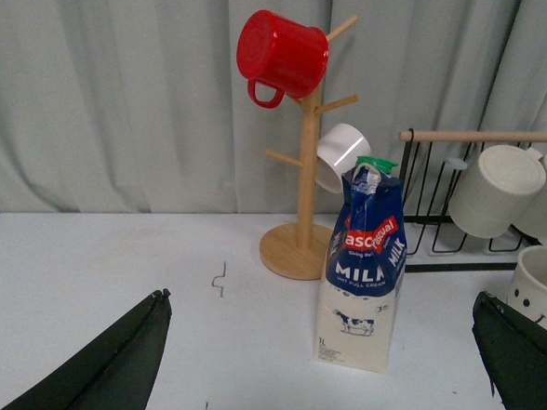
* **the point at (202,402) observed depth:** 341 mm
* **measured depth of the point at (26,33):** 451 mm
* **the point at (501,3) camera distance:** 446 mm
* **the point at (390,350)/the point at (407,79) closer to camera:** the point at (390,350)
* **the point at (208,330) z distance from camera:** 415 mm
